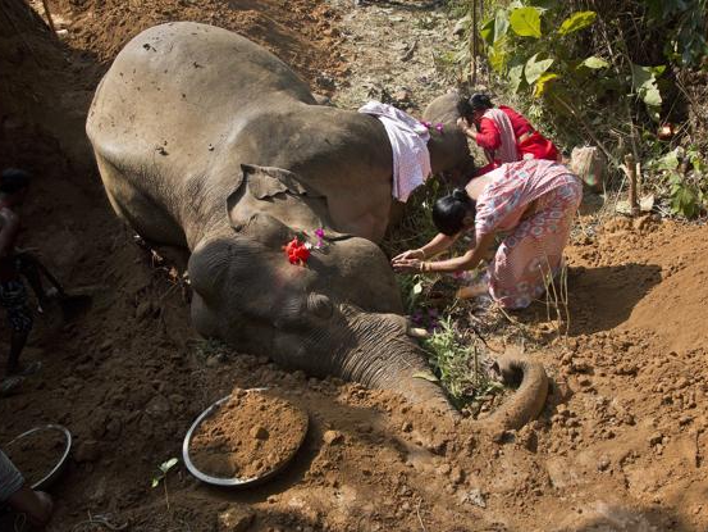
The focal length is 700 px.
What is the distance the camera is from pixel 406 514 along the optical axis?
334 cm

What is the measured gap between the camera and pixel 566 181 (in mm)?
4557

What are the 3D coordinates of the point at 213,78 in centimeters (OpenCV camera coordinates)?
(-116, -154, 575)

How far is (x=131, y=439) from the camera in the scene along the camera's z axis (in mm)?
4146

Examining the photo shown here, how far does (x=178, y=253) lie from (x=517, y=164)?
9.66 feet

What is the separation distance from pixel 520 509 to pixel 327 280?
179 cm

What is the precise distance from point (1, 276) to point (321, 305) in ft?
9.06

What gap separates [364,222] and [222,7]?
4749mm

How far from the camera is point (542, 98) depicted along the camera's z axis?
6.50 m

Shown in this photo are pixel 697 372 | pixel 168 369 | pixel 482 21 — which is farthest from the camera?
pixel 482 21

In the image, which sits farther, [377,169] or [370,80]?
[370,80]

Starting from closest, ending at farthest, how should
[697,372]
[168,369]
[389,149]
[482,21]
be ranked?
[697,372]
[168,369]
[389,149]
[482,21]

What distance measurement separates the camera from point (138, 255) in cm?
627

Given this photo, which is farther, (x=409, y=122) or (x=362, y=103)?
(x=362, y=103)

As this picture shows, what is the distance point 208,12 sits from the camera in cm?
860

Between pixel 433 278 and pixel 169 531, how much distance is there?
2766mm

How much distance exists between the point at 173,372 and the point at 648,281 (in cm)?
334

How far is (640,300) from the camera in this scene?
467cm

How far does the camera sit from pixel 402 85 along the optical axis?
316 inches

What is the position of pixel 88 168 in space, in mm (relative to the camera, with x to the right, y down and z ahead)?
(-2648, -972, 7011)

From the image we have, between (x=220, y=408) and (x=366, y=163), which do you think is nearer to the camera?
(x=220, y=408)

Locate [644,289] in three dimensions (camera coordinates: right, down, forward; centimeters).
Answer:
(200, 16, 477)

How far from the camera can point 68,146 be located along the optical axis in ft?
23.2
